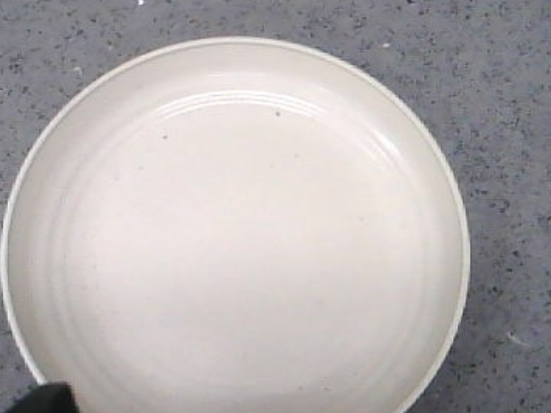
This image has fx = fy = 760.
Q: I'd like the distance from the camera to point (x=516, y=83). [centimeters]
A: 39.7
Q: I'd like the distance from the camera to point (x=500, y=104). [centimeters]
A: 39.2
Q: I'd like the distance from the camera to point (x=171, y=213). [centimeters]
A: 35.5
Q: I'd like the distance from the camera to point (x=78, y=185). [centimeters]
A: 35.0
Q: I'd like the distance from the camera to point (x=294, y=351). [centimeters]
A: 33.3
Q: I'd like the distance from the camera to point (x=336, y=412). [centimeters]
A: 31.5
